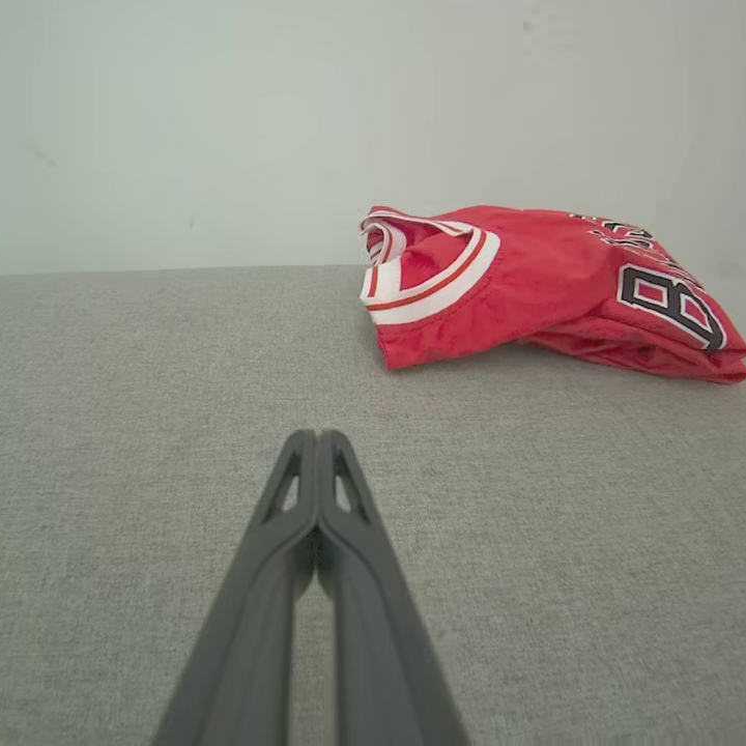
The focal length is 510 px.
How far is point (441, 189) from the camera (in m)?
0.606
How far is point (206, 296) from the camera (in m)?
0.391
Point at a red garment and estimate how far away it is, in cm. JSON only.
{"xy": [542, 285], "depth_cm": 27.1}
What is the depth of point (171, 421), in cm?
26.1
